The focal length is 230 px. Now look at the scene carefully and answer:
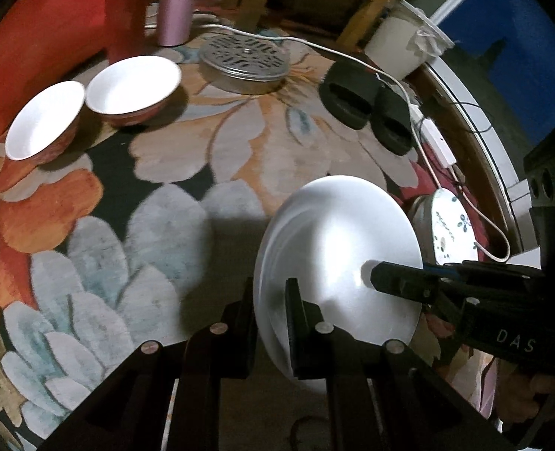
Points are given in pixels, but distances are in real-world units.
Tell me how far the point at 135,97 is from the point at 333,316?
0.989ft

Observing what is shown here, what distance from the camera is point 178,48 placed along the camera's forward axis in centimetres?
27.7

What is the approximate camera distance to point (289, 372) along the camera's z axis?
84 millimetres

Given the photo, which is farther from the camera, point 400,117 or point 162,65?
point 400,117

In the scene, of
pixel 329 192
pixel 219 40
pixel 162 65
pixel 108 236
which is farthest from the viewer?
pixel 219 40

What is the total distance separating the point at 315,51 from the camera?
41.5cm

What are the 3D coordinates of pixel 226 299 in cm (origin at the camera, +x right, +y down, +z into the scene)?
(-4.5, 6.5, 19.3)

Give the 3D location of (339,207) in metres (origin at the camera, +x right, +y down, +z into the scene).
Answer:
(0.036, -0.010, 0.129)

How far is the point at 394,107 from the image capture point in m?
0.346

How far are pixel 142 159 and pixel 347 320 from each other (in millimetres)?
237

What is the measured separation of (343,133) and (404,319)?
11.43 inches

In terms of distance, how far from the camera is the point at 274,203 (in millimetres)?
242

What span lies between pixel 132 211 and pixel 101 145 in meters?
0.096

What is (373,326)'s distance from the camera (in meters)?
0.126

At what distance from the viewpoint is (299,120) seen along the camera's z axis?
0.986 feet

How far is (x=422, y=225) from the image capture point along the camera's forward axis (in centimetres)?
25.3

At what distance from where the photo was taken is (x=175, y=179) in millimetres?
211

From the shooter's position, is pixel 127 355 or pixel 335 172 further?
pixel 335 172

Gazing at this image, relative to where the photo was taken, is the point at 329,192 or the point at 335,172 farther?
the point at 335,172

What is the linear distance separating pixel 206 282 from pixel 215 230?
5.0cm

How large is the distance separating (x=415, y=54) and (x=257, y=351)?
30.99 inches

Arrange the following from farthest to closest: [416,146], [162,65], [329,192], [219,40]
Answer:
1. [416,146]
2. [219,40]
3. [162,65]
4. [329,192]

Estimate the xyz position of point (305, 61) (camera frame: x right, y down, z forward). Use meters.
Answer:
(0.056, -0.329, 0.375)
